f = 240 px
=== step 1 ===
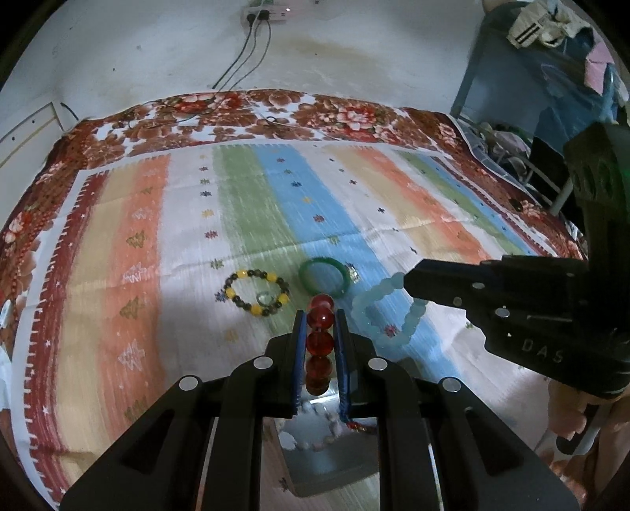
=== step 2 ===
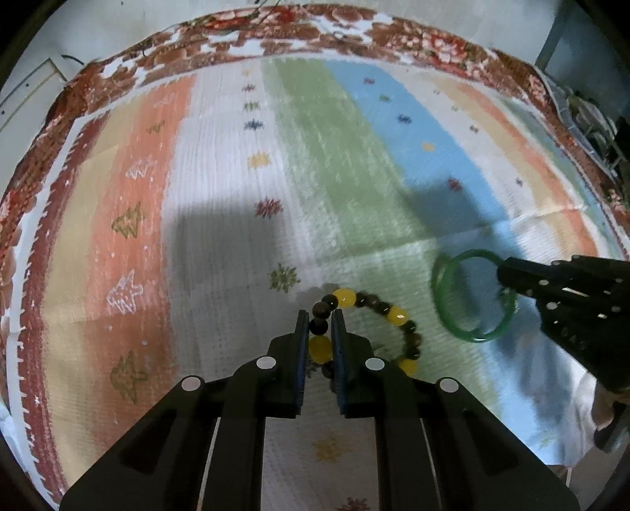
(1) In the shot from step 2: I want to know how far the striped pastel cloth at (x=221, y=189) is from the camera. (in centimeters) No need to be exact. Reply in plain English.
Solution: Depth: 19 cm.
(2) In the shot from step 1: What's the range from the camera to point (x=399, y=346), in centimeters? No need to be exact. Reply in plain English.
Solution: 29 cm from the camera.
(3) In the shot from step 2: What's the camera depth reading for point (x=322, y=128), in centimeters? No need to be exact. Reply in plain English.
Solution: Roughly 24 cm.
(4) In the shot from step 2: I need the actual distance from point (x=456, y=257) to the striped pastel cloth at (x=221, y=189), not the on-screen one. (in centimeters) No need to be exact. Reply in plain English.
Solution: Around 21 cm, point to point.
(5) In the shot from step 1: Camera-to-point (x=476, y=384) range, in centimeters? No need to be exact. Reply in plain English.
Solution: I'd estimate 25 cm.
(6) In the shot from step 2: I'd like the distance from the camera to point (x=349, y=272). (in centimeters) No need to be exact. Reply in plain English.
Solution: 17 cm from the camera.
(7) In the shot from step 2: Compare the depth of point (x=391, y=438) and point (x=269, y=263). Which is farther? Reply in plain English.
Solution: I'd go with point (x=269, y=263).
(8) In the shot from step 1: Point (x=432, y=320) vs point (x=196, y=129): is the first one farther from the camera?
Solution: no
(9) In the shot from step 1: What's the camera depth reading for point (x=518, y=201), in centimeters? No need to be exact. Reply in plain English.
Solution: Looks like 79 cm.
